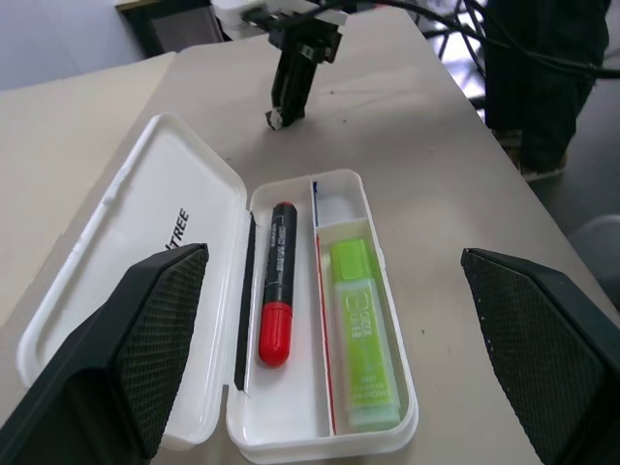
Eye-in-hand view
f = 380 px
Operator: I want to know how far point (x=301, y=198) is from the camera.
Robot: 28.7 centimetres.
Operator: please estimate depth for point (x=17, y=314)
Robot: 26.0 centimetres.
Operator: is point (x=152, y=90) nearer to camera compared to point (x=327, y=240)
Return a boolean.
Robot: False
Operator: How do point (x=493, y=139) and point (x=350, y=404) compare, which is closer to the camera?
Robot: Point (x=350, y=404).
